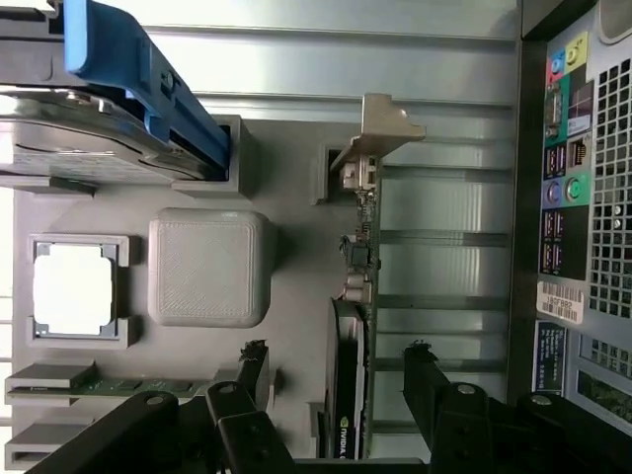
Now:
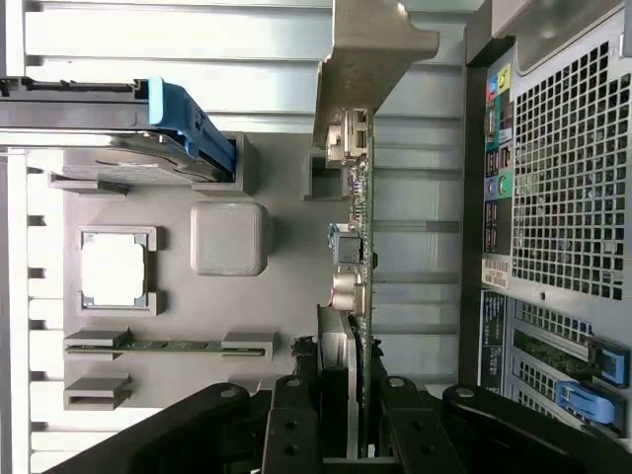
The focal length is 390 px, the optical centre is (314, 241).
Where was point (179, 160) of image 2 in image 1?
[142, 146]
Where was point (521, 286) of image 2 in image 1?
[606, 324]
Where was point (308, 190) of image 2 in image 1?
[322, 192]
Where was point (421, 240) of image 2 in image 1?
[457, 256]
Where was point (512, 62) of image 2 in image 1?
[590, 29]
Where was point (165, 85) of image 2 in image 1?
[92, 5]
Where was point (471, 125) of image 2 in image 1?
[526, 115]
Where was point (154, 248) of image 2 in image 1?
[126, 262]
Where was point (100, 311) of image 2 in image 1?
[56, 341]
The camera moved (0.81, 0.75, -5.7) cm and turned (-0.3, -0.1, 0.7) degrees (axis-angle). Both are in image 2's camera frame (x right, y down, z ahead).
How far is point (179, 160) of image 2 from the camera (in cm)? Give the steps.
Match in image 1: (142, 146)
Lens distortion: small
Without the rotation = (142, 146) rotated by (0.3, 0.1, -0.7) degrees = (141, 146)
Disparity in x = 141 - 179 = -38 px
Pixels from centre = 141 - 314 = -173 px
Depth = (focal length · move right - pixels from centre · move ahead) / disparity = (390 · 0.81 - (-173) · (-5.7)) / (-38) = (315.9 - 986.1) / (-38) = -670.2 / (-38) = 17.6 cm
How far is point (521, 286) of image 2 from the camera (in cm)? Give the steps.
Match in image 1: (606, 324)
Lens distortion: small
Without the rotation = (606, 324) rotated by (0.3, 0.1, -0.7) degrees = (608, 318)
Disparity in x = 608 - 521 = 87 px
Pixels from centre = 608 - 314 = 294 px
Depth = (focal length · move right - pixels from centre · move ahead) / disparity = (390 · 0.81 - 294 · (-5.7)) / 87 = (315.9 - (-1675.8)) / 87 = 1991.7 / 87 = 22.9 cm
